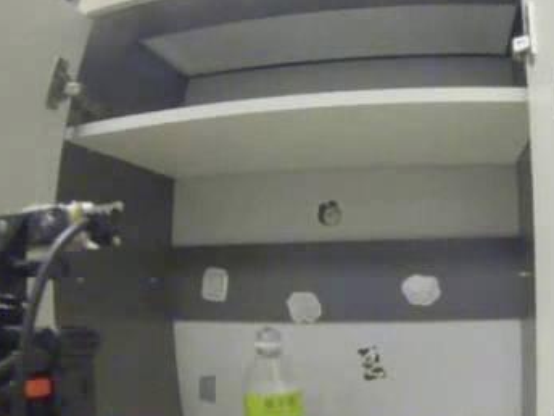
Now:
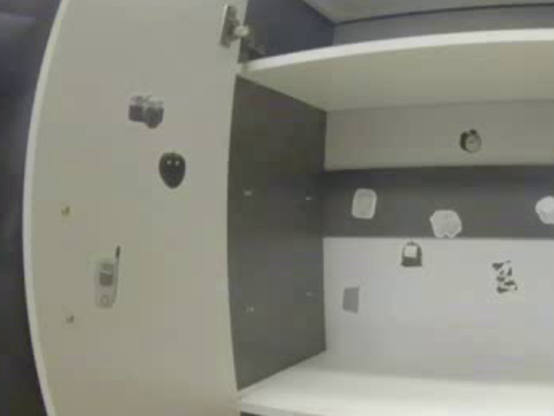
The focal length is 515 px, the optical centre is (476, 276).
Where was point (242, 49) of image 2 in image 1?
[72, 110]
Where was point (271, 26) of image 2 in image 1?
[107, 83]
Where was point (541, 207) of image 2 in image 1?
[409, 286]
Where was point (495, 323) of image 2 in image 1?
[365, 413]
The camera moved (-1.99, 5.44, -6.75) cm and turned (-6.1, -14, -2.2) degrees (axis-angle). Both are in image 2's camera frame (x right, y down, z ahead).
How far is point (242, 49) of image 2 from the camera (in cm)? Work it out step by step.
In image 1: (72, 110)
Lens distortion: too large to triangulate
Depth by eye ≈ 52.2 cm
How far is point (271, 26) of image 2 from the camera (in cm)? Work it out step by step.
In image 1: (107, 83)
Lens distortion: too large to triangulate
Depth by eye ≈ 57.0 cm
